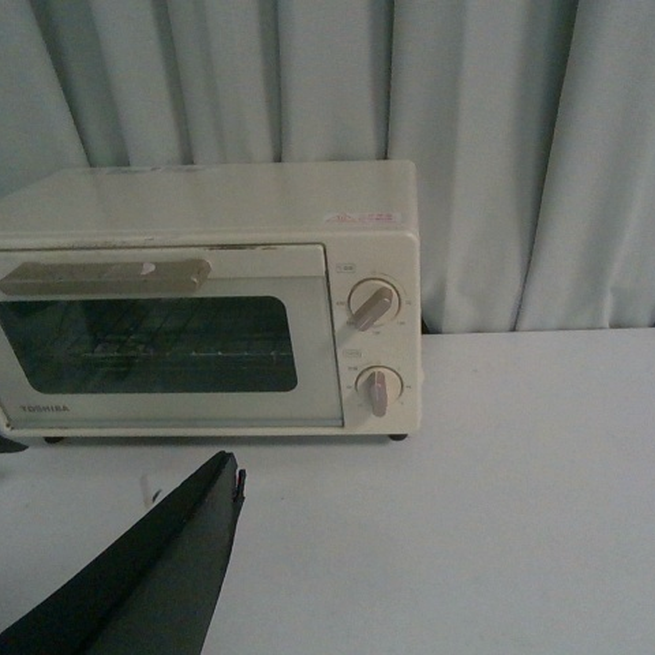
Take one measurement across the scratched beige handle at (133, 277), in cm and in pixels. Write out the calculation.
Physical span ~ 13.7 cm
Endpoints: (1, 279), (206, 276)
Span in the image = sqrt((206 - 1)**2 + (279 - 276)**2) = 205 px
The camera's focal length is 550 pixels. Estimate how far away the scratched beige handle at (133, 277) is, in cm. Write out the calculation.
Depth = focal length * physical span / span in the image = 550 * 13.7 / 205 = 36.8 cm
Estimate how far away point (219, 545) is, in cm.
9.1
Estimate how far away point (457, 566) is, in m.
0.38
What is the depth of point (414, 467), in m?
0.46
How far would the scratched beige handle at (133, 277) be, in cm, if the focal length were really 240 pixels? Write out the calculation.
Depth = focal length * physical span / span in the image = 240 * 13.7 / 205 = 16.0 cm
